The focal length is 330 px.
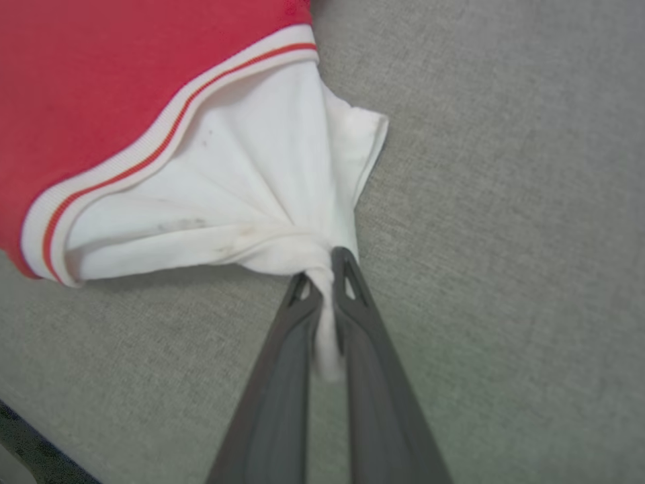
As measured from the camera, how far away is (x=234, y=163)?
4.88 inches

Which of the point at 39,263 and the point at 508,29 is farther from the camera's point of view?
the point at 508,29

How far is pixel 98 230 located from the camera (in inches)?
4.47

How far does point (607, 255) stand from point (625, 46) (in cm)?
12.9

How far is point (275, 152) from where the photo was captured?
0.125m

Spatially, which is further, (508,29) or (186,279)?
(508,29)

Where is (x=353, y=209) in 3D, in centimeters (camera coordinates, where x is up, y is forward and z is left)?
(1.3, 12.8, -1.2)

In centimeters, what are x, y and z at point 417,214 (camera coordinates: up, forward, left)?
(1.1, 13.0, -3.8)

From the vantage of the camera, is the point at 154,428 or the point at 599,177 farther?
the point at 599,177

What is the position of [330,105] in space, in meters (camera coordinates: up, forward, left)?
(0.058, 0.138, -0.003)

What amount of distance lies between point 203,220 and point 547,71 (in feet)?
0.576

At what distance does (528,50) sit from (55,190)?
8.71 inches

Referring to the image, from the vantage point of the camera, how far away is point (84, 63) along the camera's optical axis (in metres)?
0.138

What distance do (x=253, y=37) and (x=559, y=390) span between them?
0.183 meters

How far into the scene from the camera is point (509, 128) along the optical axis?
14.3cm

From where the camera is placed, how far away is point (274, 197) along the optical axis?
0.120 meters

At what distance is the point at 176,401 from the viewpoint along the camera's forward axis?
0.367ft

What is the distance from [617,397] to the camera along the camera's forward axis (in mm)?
111

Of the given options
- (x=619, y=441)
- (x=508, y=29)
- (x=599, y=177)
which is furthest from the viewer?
(x=508, y=29)

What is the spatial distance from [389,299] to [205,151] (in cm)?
9.0

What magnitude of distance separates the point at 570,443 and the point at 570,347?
0.032 meters

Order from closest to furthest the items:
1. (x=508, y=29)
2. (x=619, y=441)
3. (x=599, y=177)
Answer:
1. (x=619, y=441)
2. (x=599, y=177)
3. (x=508, y=29)

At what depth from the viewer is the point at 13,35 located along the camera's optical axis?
0.142 metres
